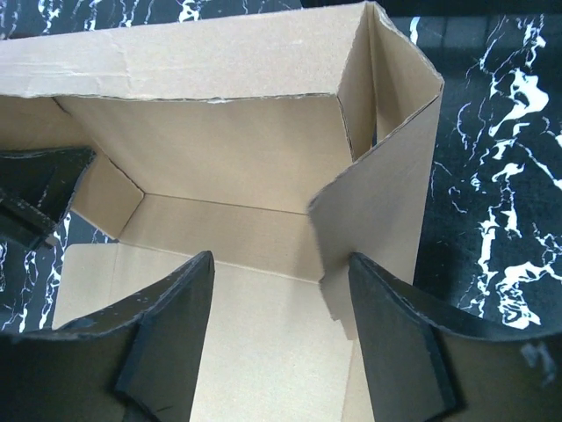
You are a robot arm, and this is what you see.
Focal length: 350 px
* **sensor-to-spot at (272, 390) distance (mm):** 289
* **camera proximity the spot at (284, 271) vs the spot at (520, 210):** spot at (520, 210)
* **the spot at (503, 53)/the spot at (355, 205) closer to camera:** spot at (355, 205)
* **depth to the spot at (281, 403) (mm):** 284
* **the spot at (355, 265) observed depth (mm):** 137
